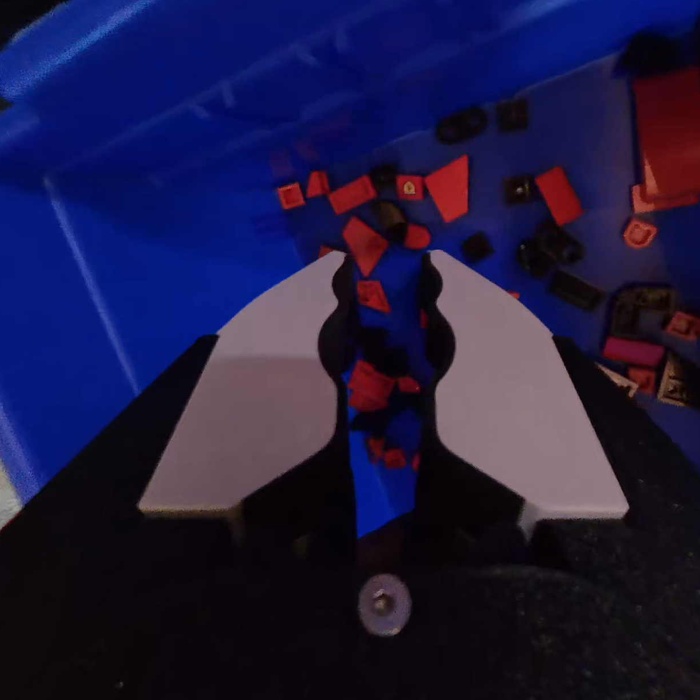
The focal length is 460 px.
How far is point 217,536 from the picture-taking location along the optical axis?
6.7 cm

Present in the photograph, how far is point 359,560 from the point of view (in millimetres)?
160

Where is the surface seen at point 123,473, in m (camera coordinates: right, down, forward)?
(-0.033, 0.017, 0.074)

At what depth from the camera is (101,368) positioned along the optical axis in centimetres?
10.7

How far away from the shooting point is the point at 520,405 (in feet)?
0.254

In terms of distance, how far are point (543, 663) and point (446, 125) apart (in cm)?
12.6

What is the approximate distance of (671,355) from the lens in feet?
0.425

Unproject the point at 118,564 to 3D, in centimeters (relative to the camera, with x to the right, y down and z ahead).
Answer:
(-2.8, 2.5, 6.4)

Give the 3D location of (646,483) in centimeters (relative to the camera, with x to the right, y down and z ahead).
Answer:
(4.3, 1.9, 6.5)

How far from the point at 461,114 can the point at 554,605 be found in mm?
121

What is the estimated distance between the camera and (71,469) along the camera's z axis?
75mm

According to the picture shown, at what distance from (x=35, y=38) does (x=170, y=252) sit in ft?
0.218

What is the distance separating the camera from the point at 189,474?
73mm

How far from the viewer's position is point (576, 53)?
102 mm

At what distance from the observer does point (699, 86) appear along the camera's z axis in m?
0.100
